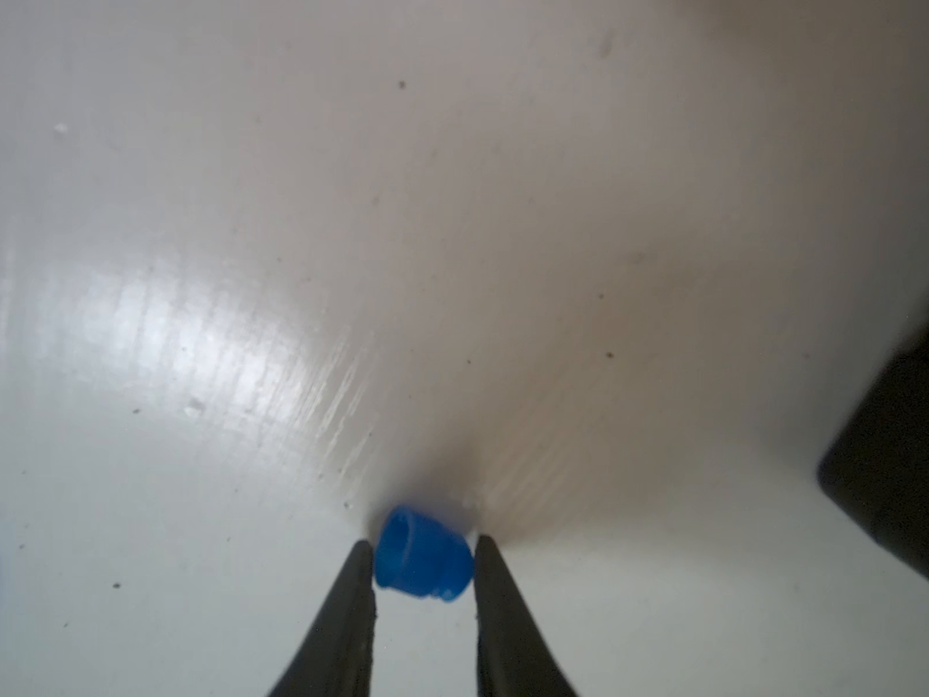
Query: How much do I need to move up or down, in my own frame, to center the gripper on the blue stopper @ x=424, y=557? Write numbers in words.
Result: Up by one centimetre
